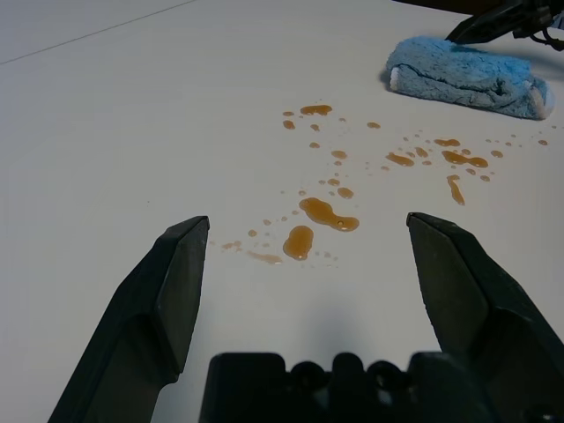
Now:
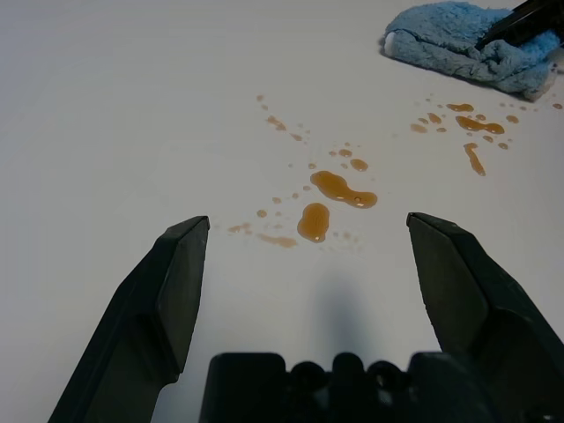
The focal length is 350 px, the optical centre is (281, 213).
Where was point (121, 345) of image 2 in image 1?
on the gripper
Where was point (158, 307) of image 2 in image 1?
on the gripper
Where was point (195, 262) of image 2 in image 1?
on the gripper
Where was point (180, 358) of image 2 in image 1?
on the gripper
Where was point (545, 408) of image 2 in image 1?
on the gripper
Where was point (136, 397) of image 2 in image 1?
on the gripper
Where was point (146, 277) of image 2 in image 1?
on the gripper
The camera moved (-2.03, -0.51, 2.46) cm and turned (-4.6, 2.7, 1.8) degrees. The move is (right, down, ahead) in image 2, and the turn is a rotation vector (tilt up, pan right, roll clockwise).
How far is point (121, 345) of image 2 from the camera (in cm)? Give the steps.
Same point in image 1: it moves with the camera, so can't triangulate
Depth by eye ≈ 7.1 cm
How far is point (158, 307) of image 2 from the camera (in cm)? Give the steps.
Same point in image 1: it moves with the camera, so can't triangulate
Depth by eye ≈ 7.8 cm
